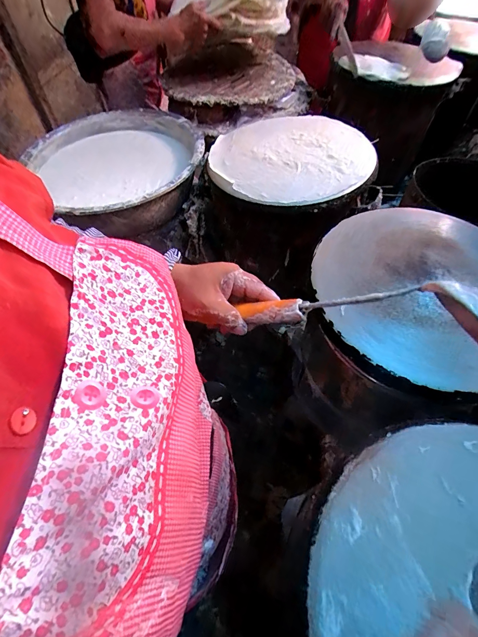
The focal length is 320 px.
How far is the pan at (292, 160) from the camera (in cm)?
75.0
